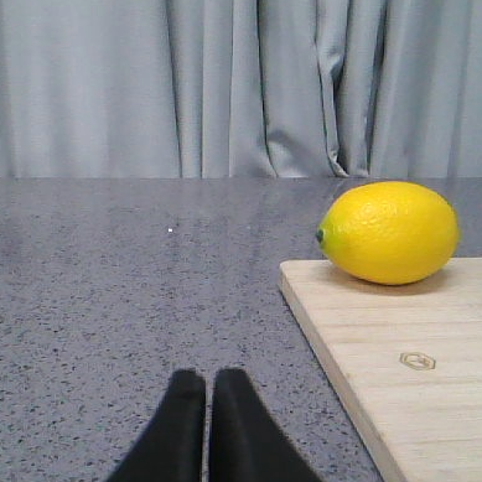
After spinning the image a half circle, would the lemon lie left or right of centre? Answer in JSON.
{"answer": "left"}

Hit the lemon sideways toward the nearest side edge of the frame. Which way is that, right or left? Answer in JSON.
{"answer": "right"}

